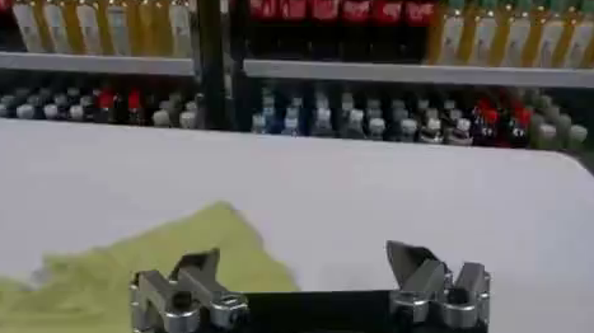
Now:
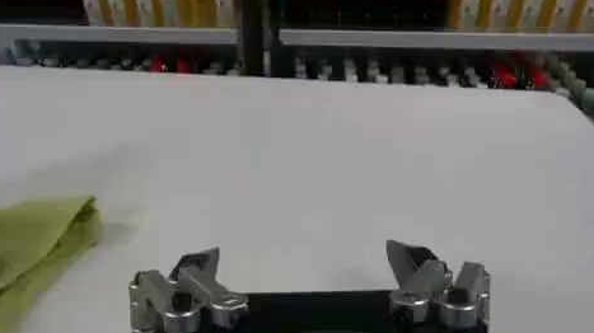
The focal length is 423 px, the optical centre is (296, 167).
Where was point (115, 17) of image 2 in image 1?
[56, 43]
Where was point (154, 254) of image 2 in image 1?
out of view
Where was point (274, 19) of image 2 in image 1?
[236, 48]
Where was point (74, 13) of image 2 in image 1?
[9, 37]
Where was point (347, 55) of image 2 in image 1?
[319, 86]
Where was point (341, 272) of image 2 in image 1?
out of view
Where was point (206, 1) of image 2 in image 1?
[161, 28]
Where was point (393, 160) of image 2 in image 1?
[377, 262]
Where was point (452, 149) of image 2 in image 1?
[452, 241]
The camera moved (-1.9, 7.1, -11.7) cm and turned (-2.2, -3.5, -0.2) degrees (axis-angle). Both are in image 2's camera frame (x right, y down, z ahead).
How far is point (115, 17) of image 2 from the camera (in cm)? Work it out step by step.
Match in image 1: (56, 43)
Lens distortion: small
With the camera's turn undone = (56, 43) rotated by (2.2, 3.5, 0.2) degrees = (87, 29)
Shift in x = 87 - 115 = -28 px
Pixels from centre = 87 - 296 = -209 px
Depth = (focal length * move right - pixels from centre * move ahead) / shift = (423 * (-1.9) - (-209) * (-11.7)) / (-28) = (-803.7 - 2445.3) / (-28) = -3249 / (-28) = 116.0 cm
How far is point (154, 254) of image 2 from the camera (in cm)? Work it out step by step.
Match in image 1: out of view, so can't triangulate
Estimated depth ~ 33.1 cm
